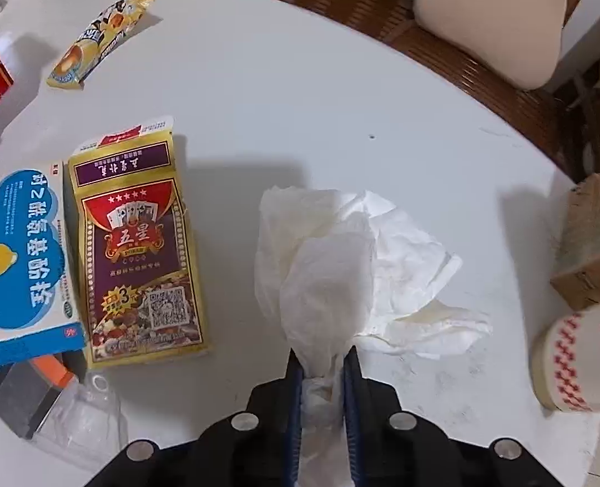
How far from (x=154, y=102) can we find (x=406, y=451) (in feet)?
0.775

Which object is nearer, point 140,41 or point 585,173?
point 140,41

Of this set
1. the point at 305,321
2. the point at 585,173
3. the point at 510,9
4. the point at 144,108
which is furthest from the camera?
the point at 585,173

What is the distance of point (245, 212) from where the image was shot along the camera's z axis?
18.3 cm

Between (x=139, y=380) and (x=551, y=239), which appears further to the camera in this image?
(x=551, y=239)

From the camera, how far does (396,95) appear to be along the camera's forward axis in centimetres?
24.9

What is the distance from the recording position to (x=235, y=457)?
60mm

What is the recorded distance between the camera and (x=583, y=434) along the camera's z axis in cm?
16.0

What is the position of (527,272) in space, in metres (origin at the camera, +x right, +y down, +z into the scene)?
(0.162, 0.017, 0.205)

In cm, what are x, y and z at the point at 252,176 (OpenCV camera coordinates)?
(-2.7, -3.9, 19.3)

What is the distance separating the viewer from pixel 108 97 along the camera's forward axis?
201 millimetres

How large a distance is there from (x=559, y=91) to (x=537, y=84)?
0.252 meters

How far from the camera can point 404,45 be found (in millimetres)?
688

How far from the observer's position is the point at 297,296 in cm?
10.4

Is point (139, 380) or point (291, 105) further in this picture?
point (291, 105)

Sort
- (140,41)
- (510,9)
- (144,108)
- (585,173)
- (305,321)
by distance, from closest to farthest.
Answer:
(305,321)
(144,108)
(140,41)
(510,9)
(585,173)

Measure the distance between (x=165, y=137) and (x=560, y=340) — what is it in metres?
0.240

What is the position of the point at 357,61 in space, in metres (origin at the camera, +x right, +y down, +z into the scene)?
(0.046, -0.156, 0.259)

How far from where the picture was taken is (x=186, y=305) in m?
0.138

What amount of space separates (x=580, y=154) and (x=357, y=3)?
75.4 cm

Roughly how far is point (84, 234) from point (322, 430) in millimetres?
138

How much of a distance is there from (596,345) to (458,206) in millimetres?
129

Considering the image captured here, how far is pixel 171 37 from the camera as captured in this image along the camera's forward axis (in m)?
0.237
